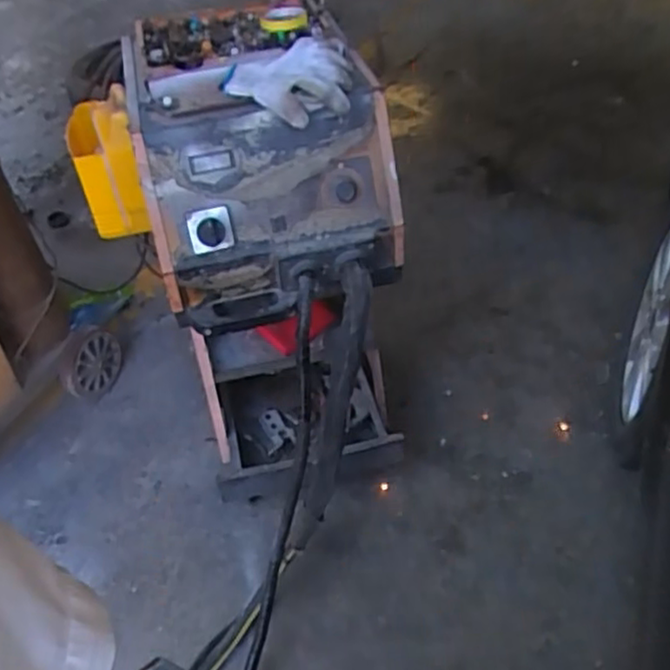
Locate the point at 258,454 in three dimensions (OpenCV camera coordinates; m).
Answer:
(-0.166, 0.258, 1.481)

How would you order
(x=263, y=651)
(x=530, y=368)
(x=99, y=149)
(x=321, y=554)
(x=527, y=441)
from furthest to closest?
(x=530, y=368)
(x=527, y=441)
(x=321, y=554)
(x=263, y=651)
(x=99, y=149)

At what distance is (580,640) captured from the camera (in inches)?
50.10

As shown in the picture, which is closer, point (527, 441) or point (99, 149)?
point (99, 149)

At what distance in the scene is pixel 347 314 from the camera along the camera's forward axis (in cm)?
106.2

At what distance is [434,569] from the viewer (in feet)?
4.55

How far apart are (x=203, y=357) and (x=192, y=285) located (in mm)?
336

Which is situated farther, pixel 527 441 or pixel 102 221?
pixel 527 441

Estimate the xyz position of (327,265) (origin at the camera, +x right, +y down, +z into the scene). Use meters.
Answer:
(-0.012, -0.106, 1.039)

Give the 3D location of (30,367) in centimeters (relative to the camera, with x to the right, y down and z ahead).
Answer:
(-70.2, 7.4, 155.9)

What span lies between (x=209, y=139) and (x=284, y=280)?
0.24m

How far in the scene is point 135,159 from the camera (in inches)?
38.49

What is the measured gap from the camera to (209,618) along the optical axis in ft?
4.36

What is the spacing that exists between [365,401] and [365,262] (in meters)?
0.50

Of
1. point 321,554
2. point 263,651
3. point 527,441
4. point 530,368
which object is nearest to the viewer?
point 263,651

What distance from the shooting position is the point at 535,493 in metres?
1.48

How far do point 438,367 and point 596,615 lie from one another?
2.088ft

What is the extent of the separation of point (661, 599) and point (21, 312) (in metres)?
1.41

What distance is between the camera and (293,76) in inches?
36.50

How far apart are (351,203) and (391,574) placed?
2.534 feet

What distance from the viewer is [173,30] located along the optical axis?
1120 mm

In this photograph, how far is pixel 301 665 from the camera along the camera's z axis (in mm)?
1271
